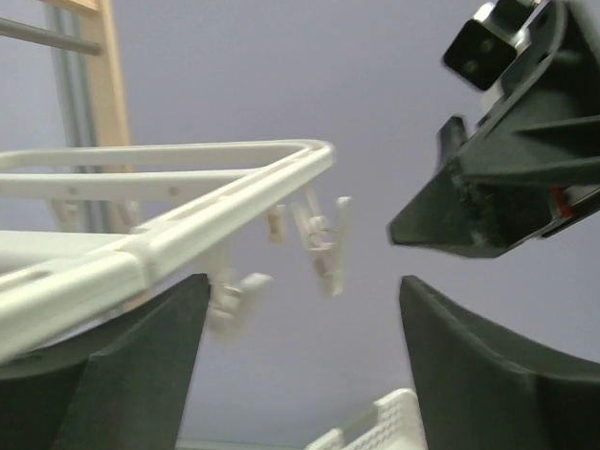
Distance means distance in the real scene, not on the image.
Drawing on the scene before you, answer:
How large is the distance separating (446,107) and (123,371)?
54.5cm

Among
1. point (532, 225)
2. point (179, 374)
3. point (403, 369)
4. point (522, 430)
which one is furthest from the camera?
point (403, 369)

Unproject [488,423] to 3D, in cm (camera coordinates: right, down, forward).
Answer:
(3.5, 3.7, 7.5)

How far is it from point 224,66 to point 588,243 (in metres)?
0.56

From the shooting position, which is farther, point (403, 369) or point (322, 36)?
point (403, 369)

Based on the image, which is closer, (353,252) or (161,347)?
(161,347)

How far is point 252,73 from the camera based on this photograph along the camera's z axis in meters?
0.57

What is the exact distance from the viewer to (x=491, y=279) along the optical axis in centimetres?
59.0

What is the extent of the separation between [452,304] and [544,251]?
553mm

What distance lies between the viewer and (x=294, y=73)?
558 millimetres

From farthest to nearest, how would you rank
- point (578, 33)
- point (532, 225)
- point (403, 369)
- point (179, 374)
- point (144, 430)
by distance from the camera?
point (403, 369) > point (532, 225) > point (578, 33) > point (179, 374) > point (144, 430)

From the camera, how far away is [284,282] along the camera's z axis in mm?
633

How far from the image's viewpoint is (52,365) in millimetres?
69

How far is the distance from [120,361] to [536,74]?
0.21 metres

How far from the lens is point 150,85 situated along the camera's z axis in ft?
1.94

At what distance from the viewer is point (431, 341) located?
110 mm

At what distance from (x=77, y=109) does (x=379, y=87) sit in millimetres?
408

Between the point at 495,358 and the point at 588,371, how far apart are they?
15mm

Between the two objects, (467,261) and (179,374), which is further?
(467,261)

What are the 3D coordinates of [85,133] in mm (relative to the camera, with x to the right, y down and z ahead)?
(-293, -125, 568)

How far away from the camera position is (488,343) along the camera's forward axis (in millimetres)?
83

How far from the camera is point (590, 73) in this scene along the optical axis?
19.6 centimetres

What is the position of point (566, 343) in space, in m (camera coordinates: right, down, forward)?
(0.398, 0.176, 0.594)
